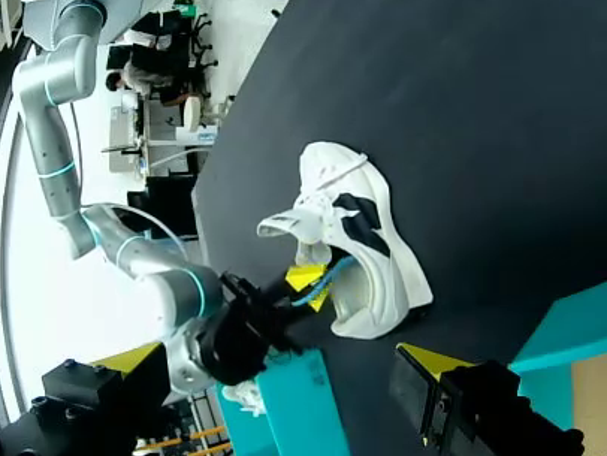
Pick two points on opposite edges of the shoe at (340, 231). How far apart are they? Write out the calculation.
Real size: about 21.8 cm
Endpoints: (300, 179), (405, 316)
Size in the image = sqrt((405 - 300)^2 + (316 - 179)^2) = 173 px
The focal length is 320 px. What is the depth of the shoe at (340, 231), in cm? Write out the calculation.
Distance = focal length * real size / size in the image = 320 * 21.8 / 173 = 40.3 cm
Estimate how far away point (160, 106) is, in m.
3.285
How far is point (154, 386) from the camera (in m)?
0.087
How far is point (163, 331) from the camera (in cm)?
40.5
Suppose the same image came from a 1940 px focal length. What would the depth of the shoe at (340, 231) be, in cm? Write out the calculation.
Distance = focal length * real size / size in the image = 1940 * 21.8 / 173 = 244.5 cm
